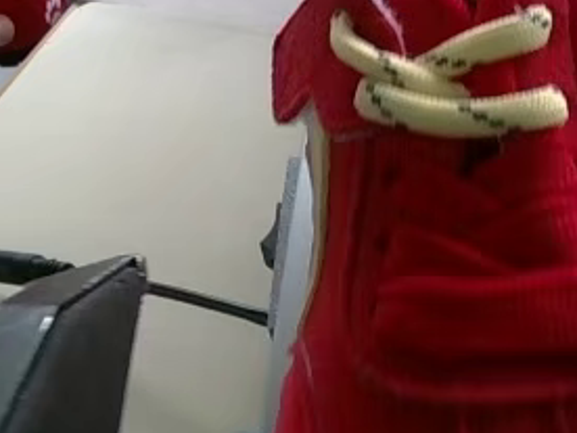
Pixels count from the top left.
Prompt: Between pixel 475,19 and pixel 287,249, which is nearer the lens?
Response: Pixel 475,19.

Prompt: From this vantage point, how far off is pixel 299,415?
Response: Around 4.5 inches.

Prompt: Verify: pixel 450,362 has smaller depth from the camera than pixel 170,44.
Response: Yes.

Prompt: how far apart pixel 170,44 and pixel 450,362
Response: Around 9.6 inches.

Prompt: If I'm looking through this camera, how far away is pixel 375,408?
Response: Around 4.2 inches.

